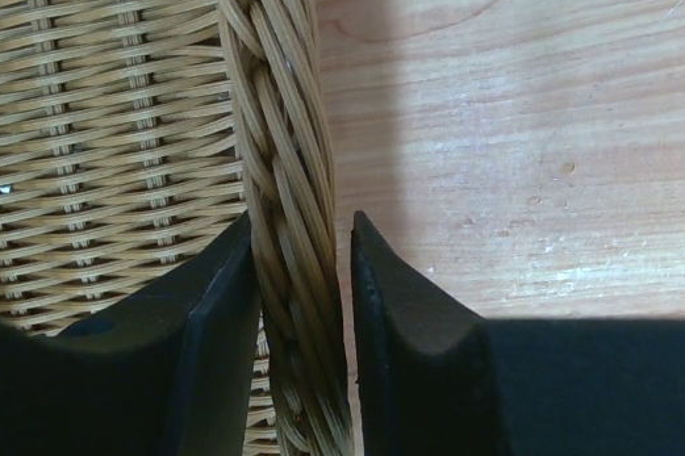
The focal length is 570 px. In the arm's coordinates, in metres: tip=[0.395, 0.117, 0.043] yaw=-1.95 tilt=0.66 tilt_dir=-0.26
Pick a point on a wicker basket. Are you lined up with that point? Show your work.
Wicker basket: at (36, 68)
Spot straight below the gripper: (304, 224)
Offset right in the picture ≈ -0.078 m
Offset up in the picture ≈ 0.040 m
Picture right, in the arm's axes = (cos(yaw), sin(yaw)) = (cos(-1.95), sin(-1.95)) = (-0.370, -0.929)
Picture up, in the arm's axes = (-sin(yaw), cos(yaw)) = (0.929, -0.370)
Move = offset right × picture right + offset up × picture up = -0.078 × (-0.370, -0.929) + 0.040 × (0.929, -0.370) = (0.066, 0.058) m
Goal = tip + move = (0.395, 0.117) + (0.066, 0.058) = (0.461, 0.175) m
Length of the move = √(0.066² + 0.058²) = 0.088 m
Lined up (within 0.02 m)? 0.088 ≥ 0.02, so no
